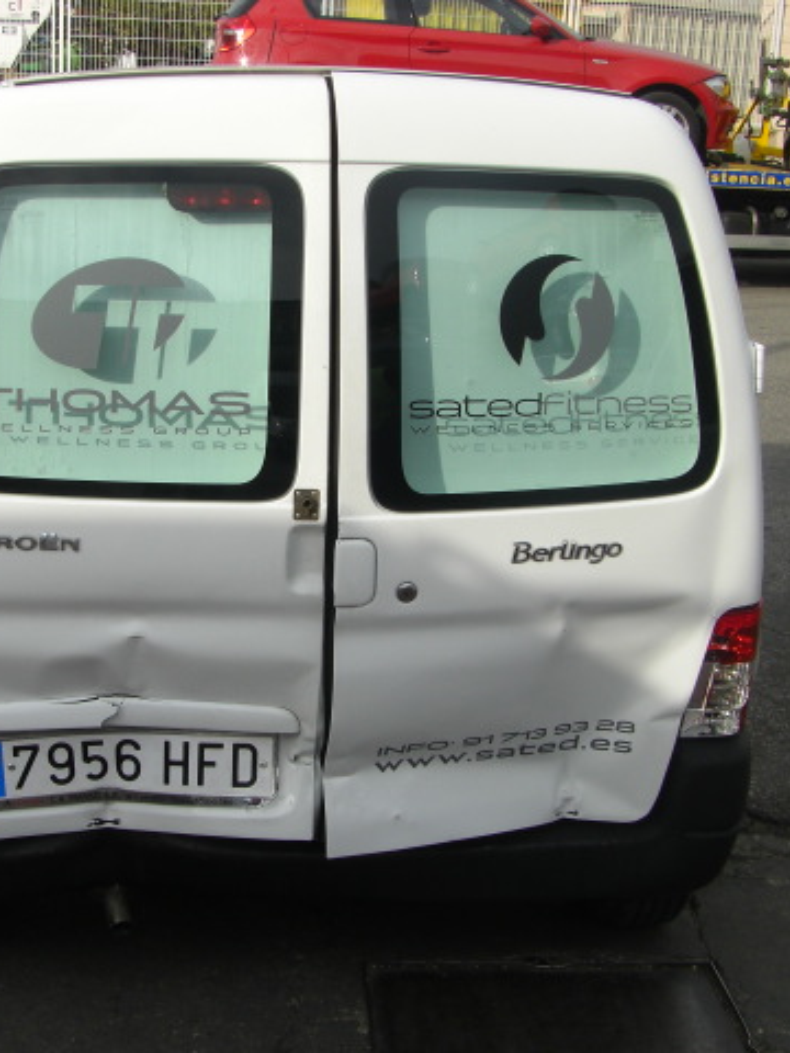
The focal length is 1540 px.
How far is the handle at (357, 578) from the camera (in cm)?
263.5
